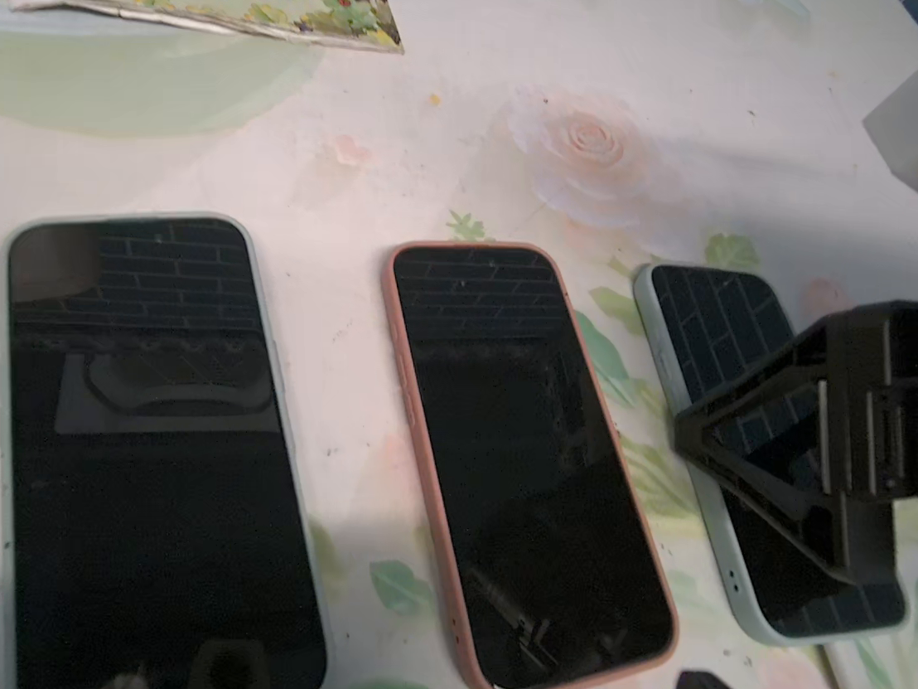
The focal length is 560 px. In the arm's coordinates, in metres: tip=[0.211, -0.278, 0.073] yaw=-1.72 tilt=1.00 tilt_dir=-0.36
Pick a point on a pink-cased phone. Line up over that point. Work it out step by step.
Pink-cased phone: at (480, 683)
Spot straight below the gripper: (335, 686)
Error right in the image ≈ 0.039 m
Error up in the image ≈ 0.000 m
Image right, in the arm's axes = (cos(yaw), sin(yaw)) = (cos(-1.72), sin(-1.72)) = (-0.149, -0.989)
Image up, in the arm's axes = (-sin(yaw), cos(yaw)) = (0.989, -0.149)
Move = error right × image right + error up × image up = 0.039 × (-0.149, -0.989) + 0.000 × (0.989, -0.149) = (-0.006, -0.039) m
Target = tip + move = (0.211, -0.278) + (-0.006, -0.039) = (0.205, -0.317) m
Length of the move = √((-0.006)² + (-0.039)²) = 0.039 m
Lined up before the move (within 0.02 m)? 0.039 ≥ 0.02, so no
